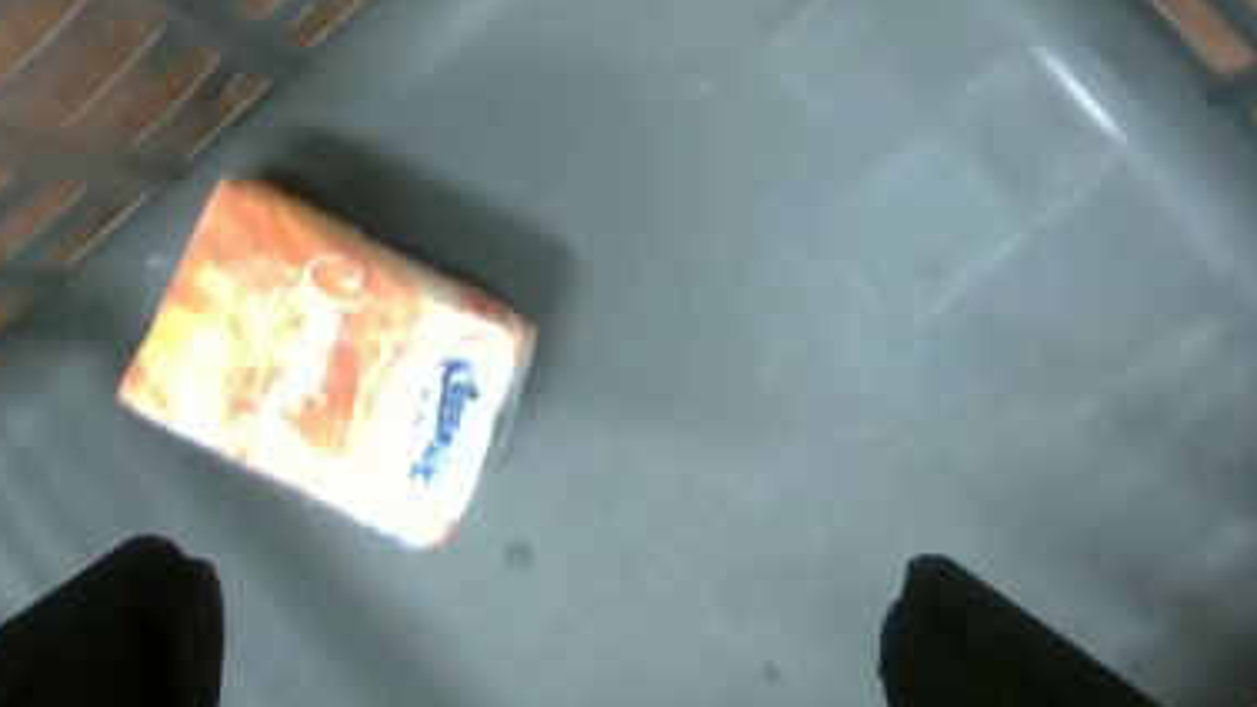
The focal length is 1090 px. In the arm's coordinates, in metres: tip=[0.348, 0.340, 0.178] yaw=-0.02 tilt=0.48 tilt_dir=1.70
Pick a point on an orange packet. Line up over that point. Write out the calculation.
Orange packet: at (328, 365)
Spot straight below the gripper: (592, 384)
Error right in the picture ~ -0.054 m
Error up in the picture ~ 0.006 m
Picture right, in the arm's axes = (cos(yaw), sin(yaw)) = (cos(-0.02), sin(-0.02)) = (1.000, -0.020)
Picture up, in the arm's axes = (-sin(yaw), cos(yaw)) = (0.020, 1.000)
Move = error right * picture right + error up * picture up = -0.054 * (1.000, -0.020) + 0.006 * (0.020, 1.000) = (-0.054, 0.007) m
Target = tip + move = (0.348, 0.340) + (-0.054, 0.007) = (0.294, 0.347) m
Distance to move = sqrt((-0.054)**2 + 0.007**2) = 0.054 m
Lined up before the move (within 0.02 m)? 0.054 >= 0.02, so no
